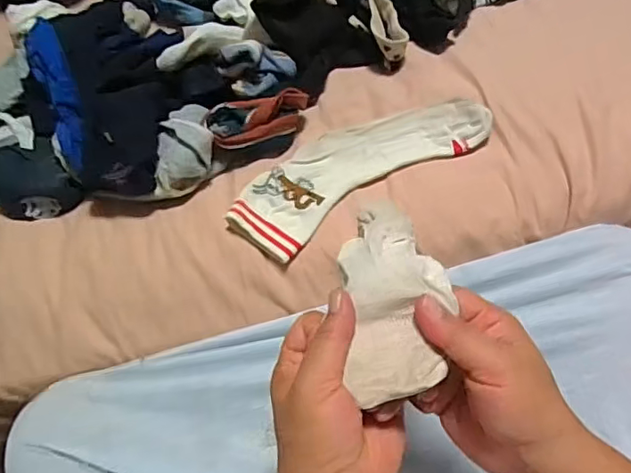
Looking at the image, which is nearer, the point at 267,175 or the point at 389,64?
the point at 267,175

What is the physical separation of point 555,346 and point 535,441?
18.9 centimetres

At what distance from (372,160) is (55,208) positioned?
313mm

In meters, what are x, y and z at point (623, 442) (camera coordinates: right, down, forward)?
(0.244, 0.162, 0.404)

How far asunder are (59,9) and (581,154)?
622 mm

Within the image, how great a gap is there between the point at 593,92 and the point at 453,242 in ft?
0.722

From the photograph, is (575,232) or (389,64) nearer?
(575,232)

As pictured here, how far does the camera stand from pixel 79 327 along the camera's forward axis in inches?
19.77

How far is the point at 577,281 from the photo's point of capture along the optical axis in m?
0.443

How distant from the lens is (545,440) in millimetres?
266

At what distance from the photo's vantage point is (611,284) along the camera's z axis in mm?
432

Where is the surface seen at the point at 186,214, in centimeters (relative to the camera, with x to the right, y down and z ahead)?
(-12.1, -2.2, 51.7)

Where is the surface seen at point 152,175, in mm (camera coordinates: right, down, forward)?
(-154, -59, 519)

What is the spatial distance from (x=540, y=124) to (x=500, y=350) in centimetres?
31.4

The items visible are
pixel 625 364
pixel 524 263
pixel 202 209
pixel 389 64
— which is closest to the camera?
pixel 625 364

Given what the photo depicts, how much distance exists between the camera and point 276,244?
486 millimetres

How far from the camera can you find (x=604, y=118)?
49.7cm

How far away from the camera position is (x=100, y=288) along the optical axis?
50.4cm

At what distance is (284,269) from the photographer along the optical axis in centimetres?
49.3

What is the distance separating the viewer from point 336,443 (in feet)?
0.894

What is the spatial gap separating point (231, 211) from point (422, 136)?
0.201 meters

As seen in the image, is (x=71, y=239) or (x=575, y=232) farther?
(x=71, y=239)

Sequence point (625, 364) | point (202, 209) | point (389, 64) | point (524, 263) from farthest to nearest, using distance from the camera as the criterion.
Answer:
1. point (389, 64)
2. point (202, 209)
3. point (524, 263)
4. point (625, 364)
